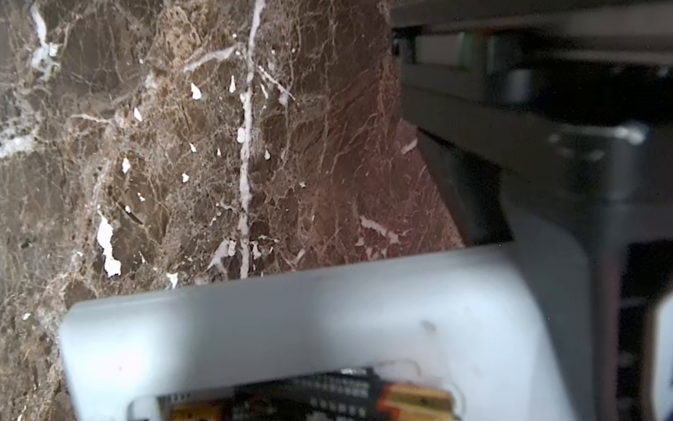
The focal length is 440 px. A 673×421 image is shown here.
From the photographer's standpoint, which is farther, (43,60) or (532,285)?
(43,60)

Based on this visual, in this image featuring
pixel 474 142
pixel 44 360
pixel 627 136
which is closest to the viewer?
pixel 627 136

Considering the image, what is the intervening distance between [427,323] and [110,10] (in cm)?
20.7

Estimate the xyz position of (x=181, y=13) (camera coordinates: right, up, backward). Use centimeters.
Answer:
(-8.5, 10.1, -22.3)

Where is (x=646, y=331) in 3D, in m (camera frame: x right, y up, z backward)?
(0.046, -0.017, -0.081)

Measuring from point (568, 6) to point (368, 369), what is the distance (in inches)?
2.60

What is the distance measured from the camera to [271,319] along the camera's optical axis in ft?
0.29

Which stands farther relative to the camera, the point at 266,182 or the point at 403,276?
the point at 266,182

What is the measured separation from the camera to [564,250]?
2.88 inches

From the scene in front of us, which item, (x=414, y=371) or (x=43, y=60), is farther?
(x=43, y=60)

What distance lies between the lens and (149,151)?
221mm

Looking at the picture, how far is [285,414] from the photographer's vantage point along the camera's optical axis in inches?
3.59

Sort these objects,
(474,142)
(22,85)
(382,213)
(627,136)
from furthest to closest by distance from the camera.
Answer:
1. (382,213)
2. (22,85)
3. (474,142)
4. (627,136)

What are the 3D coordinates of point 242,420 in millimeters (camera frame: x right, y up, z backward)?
(-20, -41, -90)

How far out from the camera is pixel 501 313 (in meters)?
0.10

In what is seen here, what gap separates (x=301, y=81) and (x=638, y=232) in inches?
9.08

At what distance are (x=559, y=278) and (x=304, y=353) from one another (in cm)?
4.5

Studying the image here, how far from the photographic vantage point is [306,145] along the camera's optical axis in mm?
282

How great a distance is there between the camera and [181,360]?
0.273 ft

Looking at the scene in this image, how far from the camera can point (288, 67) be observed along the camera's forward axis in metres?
0.27

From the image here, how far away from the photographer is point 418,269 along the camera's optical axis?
0.10 m

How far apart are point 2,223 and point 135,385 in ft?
0.53
